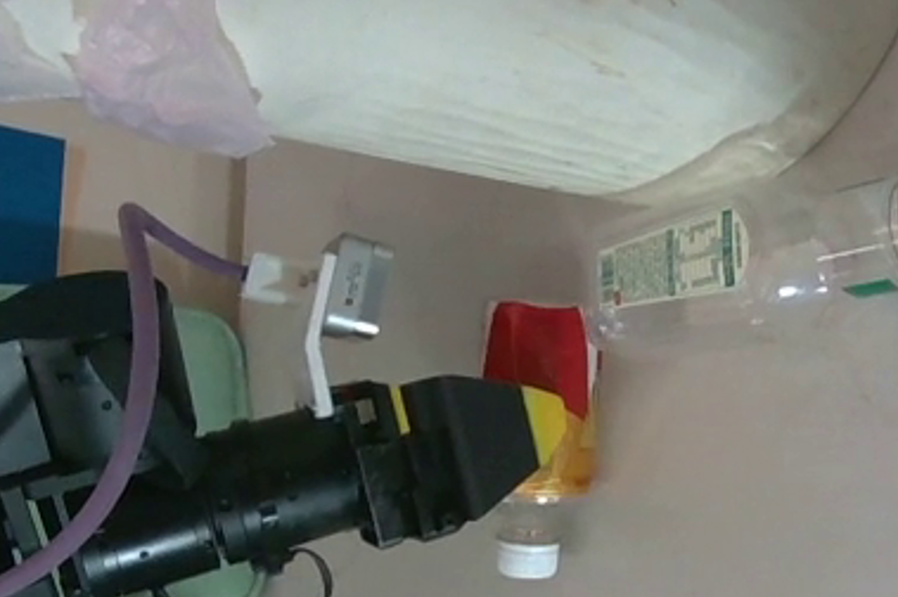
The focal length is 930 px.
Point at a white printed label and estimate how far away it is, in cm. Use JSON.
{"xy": [697, 257], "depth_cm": 35.0}
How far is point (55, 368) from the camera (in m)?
0.304
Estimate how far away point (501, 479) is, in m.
0.379
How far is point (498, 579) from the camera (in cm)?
51.3
